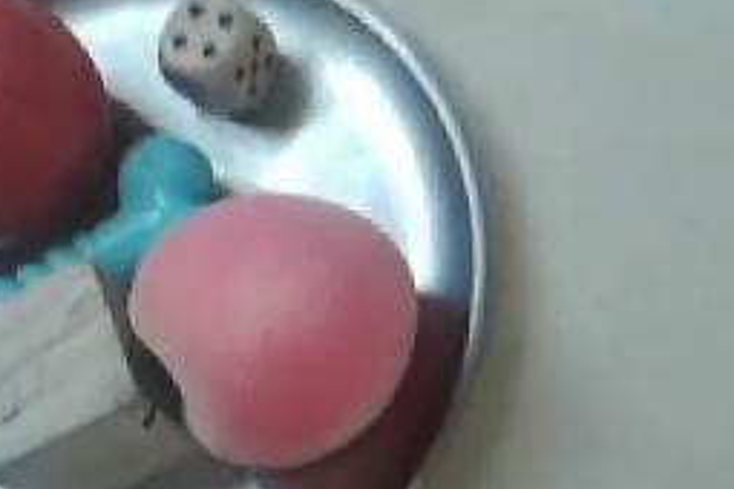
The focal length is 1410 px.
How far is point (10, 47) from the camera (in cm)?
42.4
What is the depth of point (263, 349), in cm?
37.9
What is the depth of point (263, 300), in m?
0.379
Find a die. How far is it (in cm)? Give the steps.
Pixel: (220, 58)
Endpoints: (173, 14), (269, 91)
Size in the image = sqrt((269 - 173)**2 + (91 - 14)**2) = 123 px
Actual size ~ 4.0 cm
Depth = focal length * actual size / size in the image = 1410 * 4.0 / 123 = 45.9 cm
